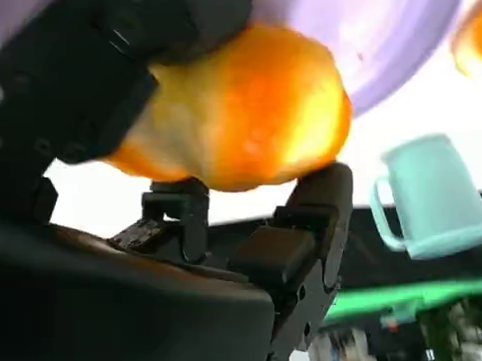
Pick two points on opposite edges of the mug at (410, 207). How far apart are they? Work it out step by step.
Physical size ≈ 9.4 cm
Endpoints: (375, 223), (473, 180)
Size in the image = √((473 - 375)² + (223 - 180)²) = 107 px
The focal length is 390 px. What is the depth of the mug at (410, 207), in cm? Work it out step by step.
Depth = focal length × physical size / size in the image = 390 × 9.4 / 107 = 34.3 cm
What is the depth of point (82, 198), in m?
0.337
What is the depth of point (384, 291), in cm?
83.3
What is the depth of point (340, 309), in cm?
93.6
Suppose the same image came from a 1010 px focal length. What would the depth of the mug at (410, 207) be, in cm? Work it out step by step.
Depth = focal length × physical size / size in the image = 1010 × 9.4 / 107 = 88.7 cm
